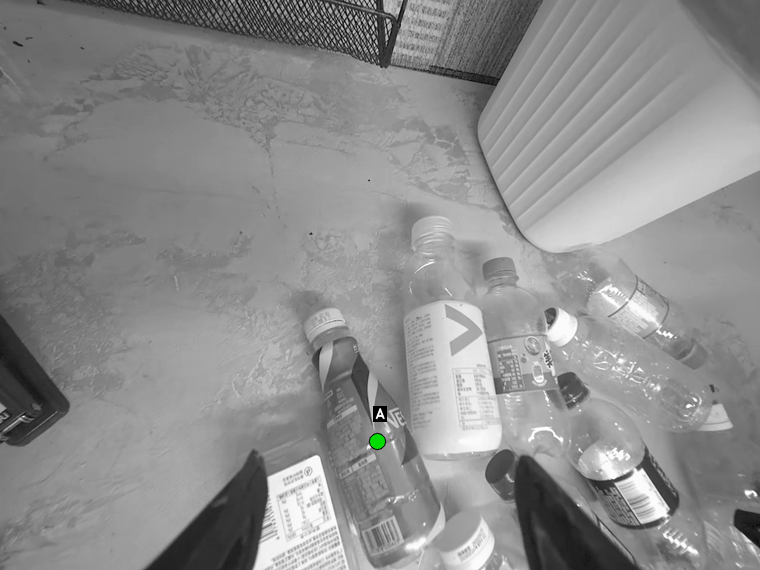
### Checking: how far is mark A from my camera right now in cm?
21.7 cm

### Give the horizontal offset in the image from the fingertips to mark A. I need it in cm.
0.7 cm to the left

